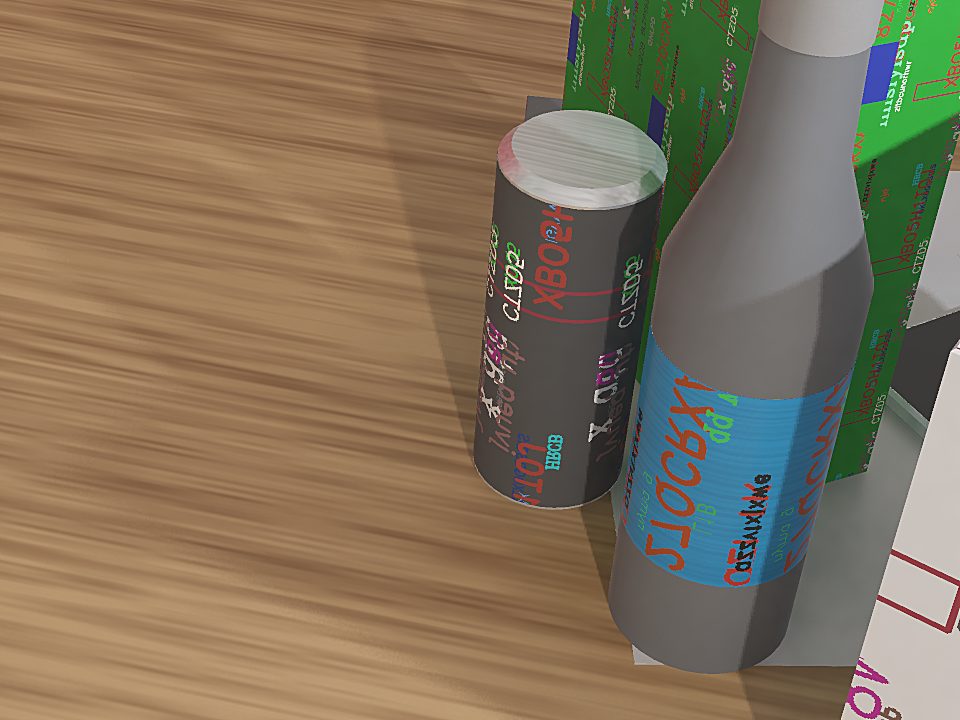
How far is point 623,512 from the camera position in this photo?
21.79 inches

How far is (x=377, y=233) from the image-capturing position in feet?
2.415

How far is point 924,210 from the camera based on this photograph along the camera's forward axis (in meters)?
0.563

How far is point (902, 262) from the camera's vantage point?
0.575 meters

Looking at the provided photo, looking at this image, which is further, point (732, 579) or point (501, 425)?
point (501, 425)

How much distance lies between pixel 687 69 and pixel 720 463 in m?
0.148

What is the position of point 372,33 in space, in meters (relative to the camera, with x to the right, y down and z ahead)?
(-0.053, -0.160, 0.866)

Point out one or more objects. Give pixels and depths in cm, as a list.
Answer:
- bottle (750, 355): 47.9 cm

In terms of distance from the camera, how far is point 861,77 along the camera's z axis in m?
0.448

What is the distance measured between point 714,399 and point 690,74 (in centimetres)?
13.9

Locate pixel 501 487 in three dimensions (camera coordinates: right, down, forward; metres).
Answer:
(0.007, 0.044, 0.610)

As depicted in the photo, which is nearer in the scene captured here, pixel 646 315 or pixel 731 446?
pixel 731 446

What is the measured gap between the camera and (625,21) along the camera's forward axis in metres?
0.616

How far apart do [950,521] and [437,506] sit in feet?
0.768

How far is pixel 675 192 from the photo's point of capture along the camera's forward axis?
0.610m

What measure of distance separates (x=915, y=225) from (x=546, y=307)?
0.401 ft

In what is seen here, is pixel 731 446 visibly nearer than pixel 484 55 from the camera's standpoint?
Yes

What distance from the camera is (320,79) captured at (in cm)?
82.9
